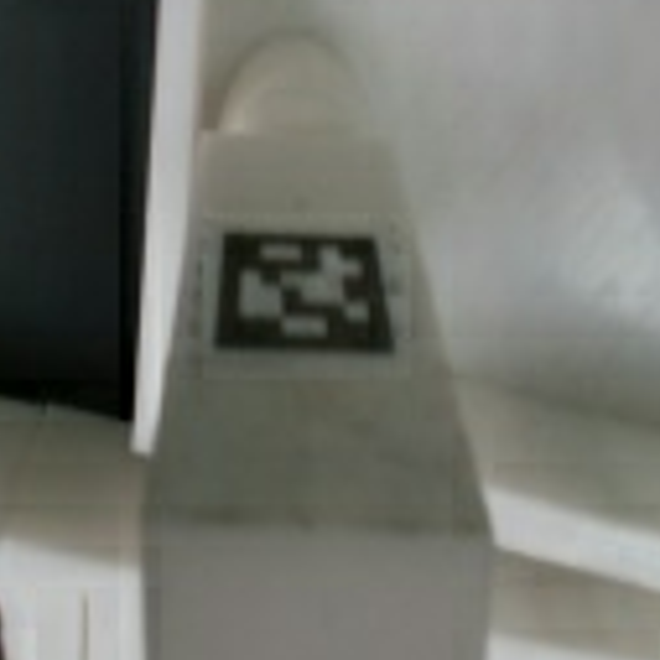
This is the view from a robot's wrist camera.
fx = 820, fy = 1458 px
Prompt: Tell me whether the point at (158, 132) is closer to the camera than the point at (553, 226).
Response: yes

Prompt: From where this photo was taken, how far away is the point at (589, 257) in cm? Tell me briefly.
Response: Maybe 17.0 centimeters.

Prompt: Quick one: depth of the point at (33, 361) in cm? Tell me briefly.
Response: About 17.4 centimeters.

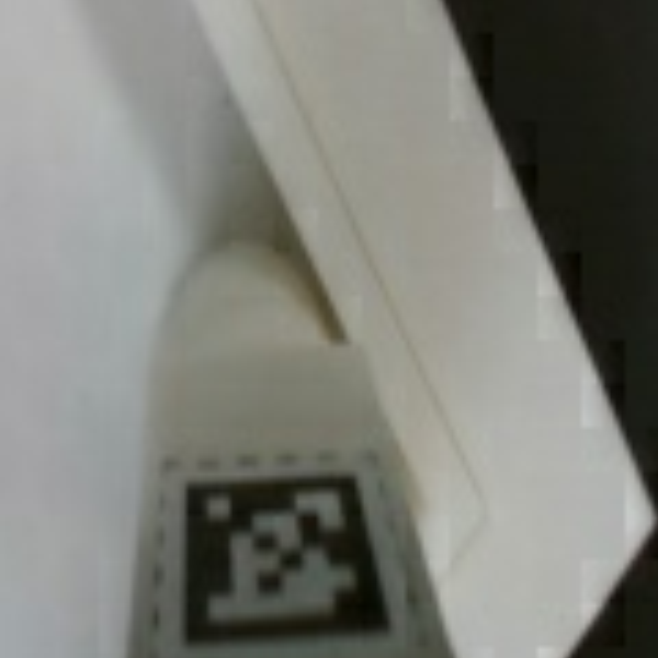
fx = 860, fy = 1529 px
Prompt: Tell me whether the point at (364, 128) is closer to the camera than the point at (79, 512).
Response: yes

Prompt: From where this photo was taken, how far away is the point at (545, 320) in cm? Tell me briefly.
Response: Maybe 13.6 centimeters.

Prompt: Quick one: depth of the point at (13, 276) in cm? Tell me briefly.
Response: About 14.7 centimeters.

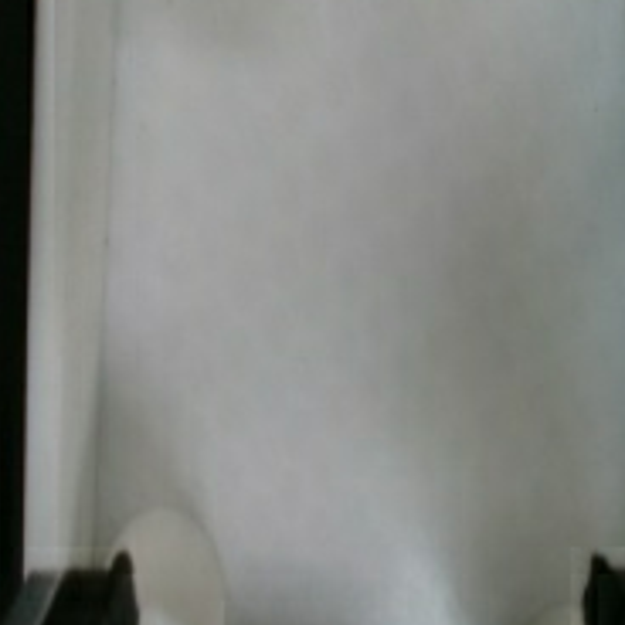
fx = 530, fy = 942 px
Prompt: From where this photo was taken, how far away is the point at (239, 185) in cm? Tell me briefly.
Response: Maybe 13.1 centimeters.

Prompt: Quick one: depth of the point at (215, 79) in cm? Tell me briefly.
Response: About 12.7 centimeters.

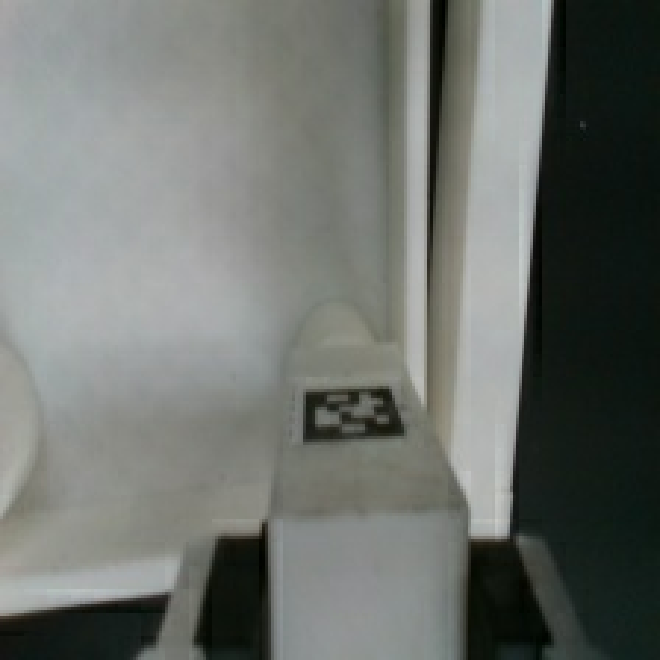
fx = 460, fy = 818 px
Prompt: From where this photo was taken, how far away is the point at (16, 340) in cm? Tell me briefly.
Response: Maybe 14.7 centimeters.

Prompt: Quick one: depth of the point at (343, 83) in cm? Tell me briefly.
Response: About 14.9 centimeters.

